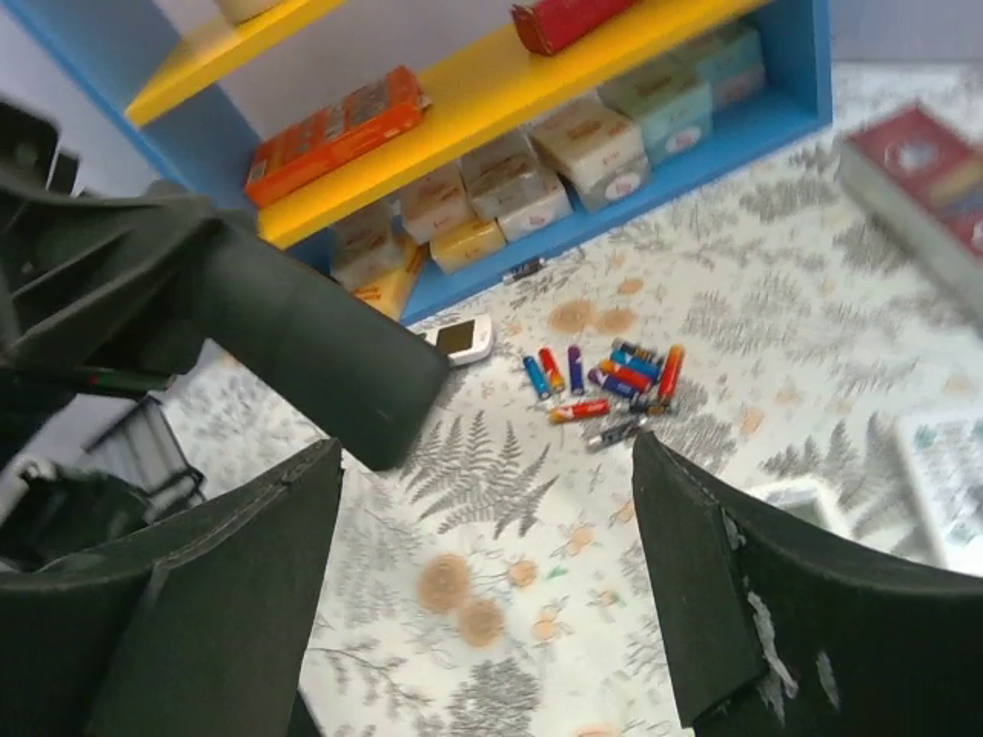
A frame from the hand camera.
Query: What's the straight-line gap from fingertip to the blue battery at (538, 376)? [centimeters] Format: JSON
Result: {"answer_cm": 32.4}
